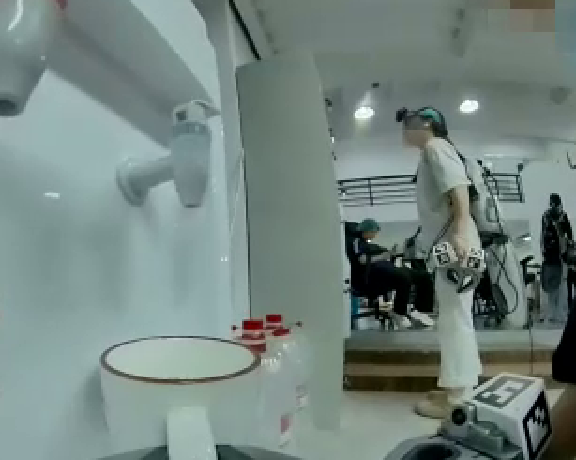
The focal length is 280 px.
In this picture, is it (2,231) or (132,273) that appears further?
(132,273)

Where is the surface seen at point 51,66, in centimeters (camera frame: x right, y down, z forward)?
(-11.8, -10.2, 11.9)

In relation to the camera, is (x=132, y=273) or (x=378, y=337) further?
(x=378, y=337)

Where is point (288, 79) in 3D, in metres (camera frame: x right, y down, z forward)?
(0.033, -0.825, 1.595)

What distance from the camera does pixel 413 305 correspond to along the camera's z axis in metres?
3.030

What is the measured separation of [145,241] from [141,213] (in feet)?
0.069

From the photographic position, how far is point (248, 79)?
5.393 feet

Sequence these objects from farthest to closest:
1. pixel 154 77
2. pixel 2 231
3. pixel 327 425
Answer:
1. pixel 327 425
2. pixel 154 77
3. pixel 2 231

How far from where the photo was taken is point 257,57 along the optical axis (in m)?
2.718

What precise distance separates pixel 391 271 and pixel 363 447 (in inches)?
83.59

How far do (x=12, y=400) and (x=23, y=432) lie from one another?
17mm

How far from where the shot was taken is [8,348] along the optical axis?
0.070 meters

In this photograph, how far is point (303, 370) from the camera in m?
1.040

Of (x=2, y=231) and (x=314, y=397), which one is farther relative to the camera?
(x=314, y=397)

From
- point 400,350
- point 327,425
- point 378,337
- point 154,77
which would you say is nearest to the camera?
point 154,77

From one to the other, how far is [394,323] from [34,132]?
10.029ft

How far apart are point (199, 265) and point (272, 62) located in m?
1.731

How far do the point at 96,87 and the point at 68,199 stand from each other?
0.270 ft

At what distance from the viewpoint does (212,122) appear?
0.266 m

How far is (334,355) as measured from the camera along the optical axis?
121.9cm

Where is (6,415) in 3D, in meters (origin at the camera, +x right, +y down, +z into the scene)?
(-0.110, 0.070, 0.058)

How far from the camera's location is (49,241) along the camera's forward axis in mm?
106

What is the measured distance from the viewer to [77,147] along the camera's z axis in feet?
0.442
